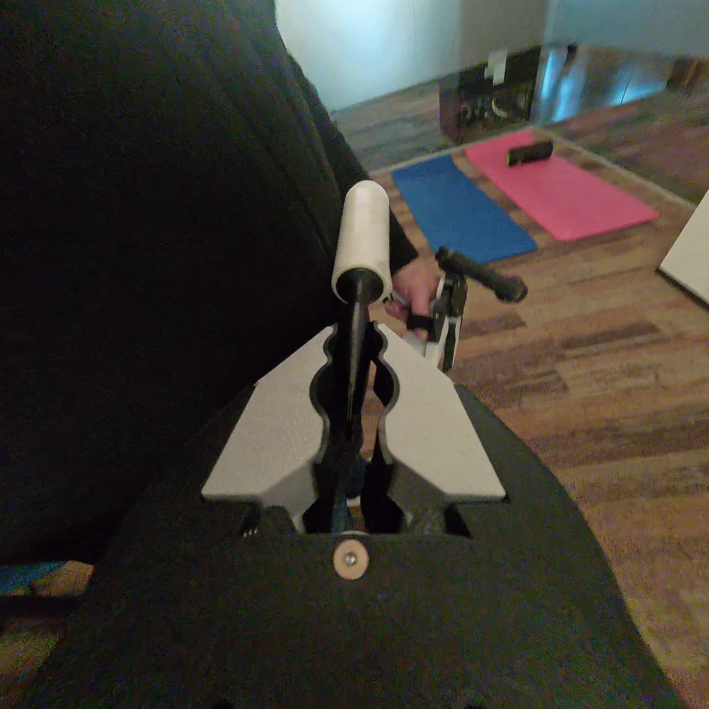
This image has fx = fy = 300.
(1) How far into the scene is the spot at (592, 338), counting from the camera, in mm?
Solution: 1397 mm
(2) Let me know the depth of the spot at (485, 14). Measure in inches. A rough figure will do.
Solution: 98 in
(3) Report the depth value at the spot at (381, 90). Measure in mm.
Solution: 2785 mm
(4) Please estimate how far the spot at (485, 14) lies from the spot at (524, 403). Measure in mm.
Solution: 3328 mm
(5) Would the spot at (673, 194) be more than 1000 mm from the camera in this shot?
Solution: yes
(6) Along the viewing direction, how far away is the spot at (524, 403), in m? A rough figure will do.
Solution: 1.27 m
